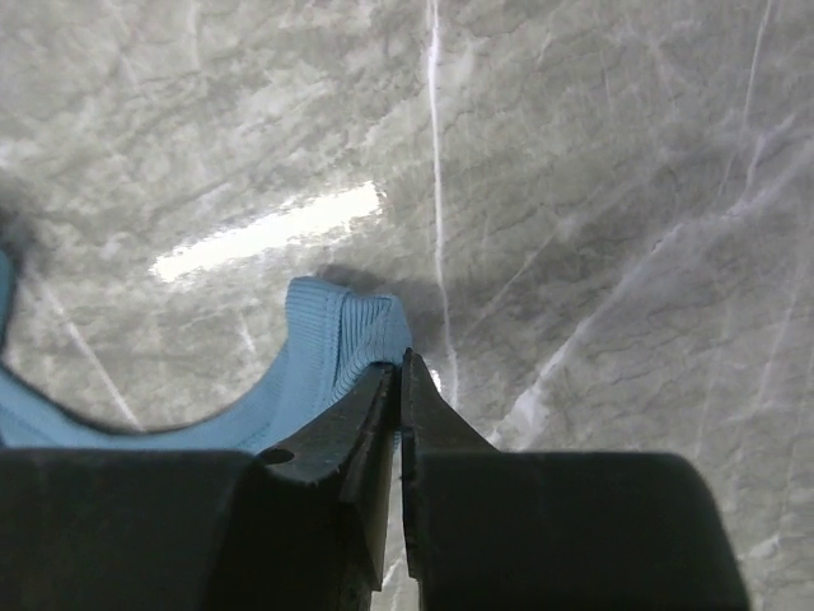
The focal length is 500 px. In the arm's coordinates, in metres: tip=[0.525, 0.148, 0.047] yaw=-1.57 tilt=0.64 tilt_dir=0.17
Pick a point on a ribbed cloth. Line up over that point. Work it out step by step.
Ribbed cloth: pixel (344, 331)
Going straight down, the gripper lands at: (413, 334)
Error right in the image: about -0.021 m
Error up in the image: about 0.005 m
Image right, in the arm's axes = (cos(yaw), sin(yaw)) = (cos(-1.57), sin(-1.57)) = (0.001, -1.000)
Image up, in the arm's axes = (-sin(yaw), cos(yaw)) = (1.000, 0.001)
Move = error right * image right + error up * image up = -0.021 * (0.001, -1.000) + 0.005 * (1.000, 0.001) = (0.005, 0.021) m
Goal = tip + move = (0.525, 0.148) + (0.005, 0.021) = (0.530, 0.169) m
Length of the move = sqrt(0.005^2 + 0.021^2) = 0.022 m
Already lined up (within 0.02 m)? 0.022 >= 0.02, so no
